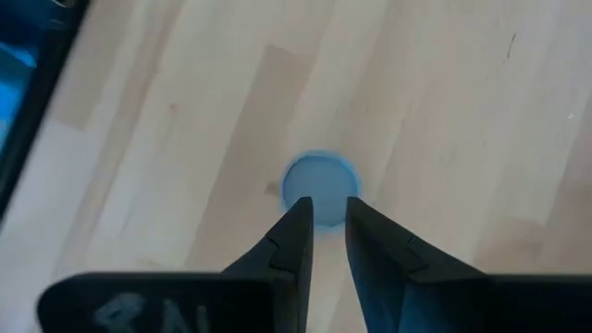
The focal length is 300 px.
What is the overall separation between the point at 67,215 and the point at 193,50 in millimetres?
202

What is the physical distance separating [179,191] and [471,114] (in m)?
0.276

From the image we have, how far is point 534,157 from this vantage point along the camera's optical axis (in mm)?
262

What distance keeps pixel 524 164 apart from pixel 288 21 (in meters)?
0.251

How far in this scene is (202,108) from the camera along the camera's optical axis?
287 millimetres

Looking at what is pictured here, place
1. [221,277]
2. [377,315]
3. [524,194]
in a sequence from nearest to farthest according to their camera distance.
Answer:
[221,277]
[377,315]
[524,194]

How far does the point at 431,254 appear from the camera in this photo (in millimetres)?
67

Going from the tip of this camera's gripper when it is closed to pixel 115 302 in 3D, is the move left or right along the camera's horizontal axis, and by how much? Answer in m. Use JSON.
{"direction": "left", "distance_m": 0.032}

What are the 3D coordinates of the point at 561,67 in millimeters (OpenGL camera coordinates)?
(238, 88, -265)

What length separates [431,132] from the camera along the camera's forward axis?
0.885 ft

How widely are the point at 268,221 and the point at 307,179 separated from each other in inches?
2.04

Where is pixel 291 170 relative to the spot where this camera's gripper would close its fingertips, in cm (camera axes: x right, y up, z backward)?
(-1.3, 1.5, -16.7)

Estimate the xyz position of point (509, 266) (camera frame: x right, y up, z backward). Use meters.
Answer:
(0.185, -0.086, -0.257)

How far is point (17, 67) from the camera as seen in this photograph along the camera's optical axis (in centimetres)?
29.8

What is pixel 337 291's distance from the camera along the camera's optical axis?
0.266 meters

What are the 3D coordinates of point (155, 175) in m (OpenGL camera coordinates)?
(-0.132, -0.008, -0.286)

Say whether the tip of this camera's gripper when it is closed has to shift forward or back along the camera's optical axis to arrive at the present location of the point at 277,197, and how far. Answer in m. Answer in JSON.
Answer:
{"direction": "forward", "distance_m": 0.167}

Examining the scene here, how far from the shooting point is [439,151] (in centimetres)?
26.8

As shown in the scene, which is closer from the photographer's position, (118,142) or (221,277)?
(221,277)

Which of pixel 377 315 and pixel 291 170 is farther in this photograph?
pixel 291 170

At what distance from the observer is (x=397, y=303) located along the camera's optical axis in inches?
2.57

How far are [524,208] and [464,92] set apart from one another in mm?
113

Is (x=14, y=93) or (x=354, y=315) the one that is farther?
(x=14, y=93)

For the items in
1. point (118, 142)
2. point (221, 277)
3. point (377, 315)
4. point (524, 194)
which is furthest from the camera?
point (118, 142)

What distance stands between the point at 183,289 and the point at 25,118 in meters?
0.374

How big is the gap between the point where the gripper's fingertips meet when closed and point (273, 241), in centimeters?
4.0

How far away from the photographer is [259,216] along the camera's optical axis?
10.86 inches
